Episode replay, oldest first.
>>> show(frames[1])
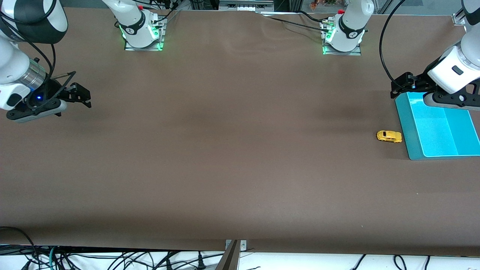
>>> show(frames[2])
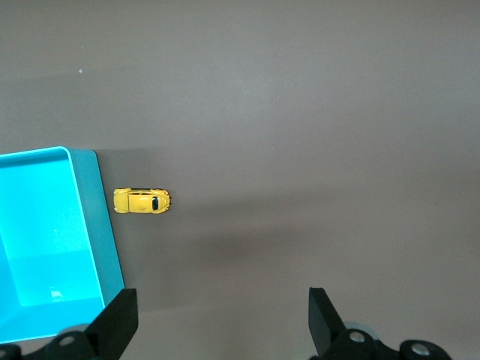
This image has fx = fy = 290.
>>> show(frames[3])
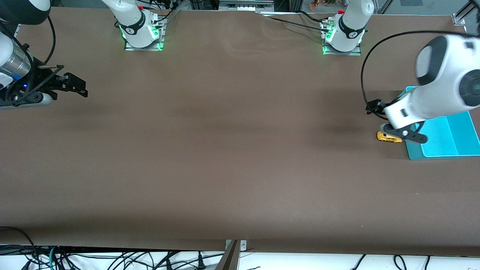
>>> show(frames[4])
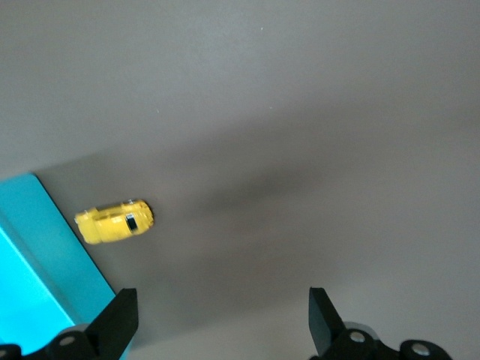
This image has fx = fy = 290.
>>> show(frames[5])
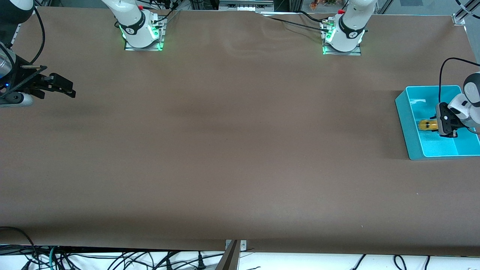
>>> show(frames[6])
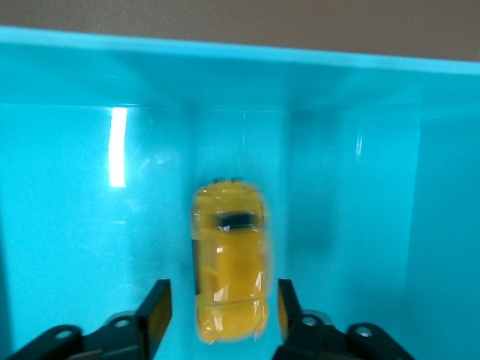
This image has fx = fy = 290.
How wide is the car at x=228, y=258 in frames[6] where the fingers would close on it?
It's about 1.6 in across.

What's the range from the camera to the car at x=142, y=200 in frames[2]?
It's 21.1 in away.

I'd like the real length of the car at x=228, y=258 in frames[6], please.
Estimated 3.6 in.

